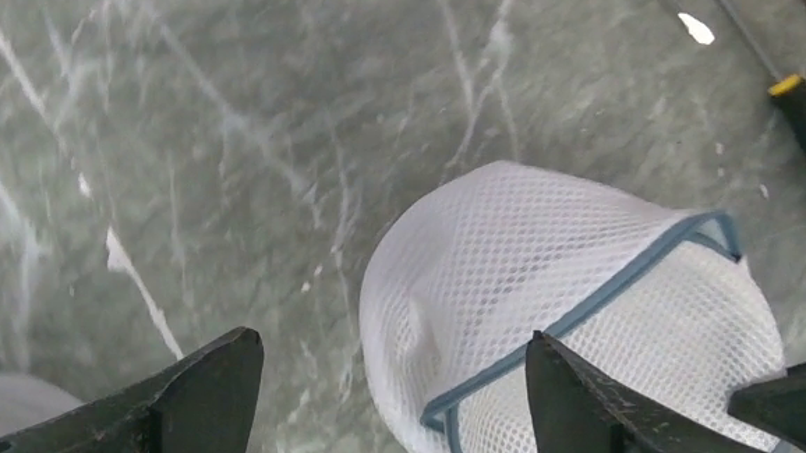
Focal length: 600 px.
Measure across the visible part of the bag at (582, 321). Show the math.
Physical size ≈ 17.7 cm
Edges: (370, 388), (748, 269)
Apparent size = sqrt((748 - 370)^2 + (388 - 269)^2) = 396 px
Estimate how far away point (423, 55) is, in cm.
32.8
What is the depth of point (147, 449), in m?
0.09
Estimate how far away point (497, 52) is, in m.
0.34
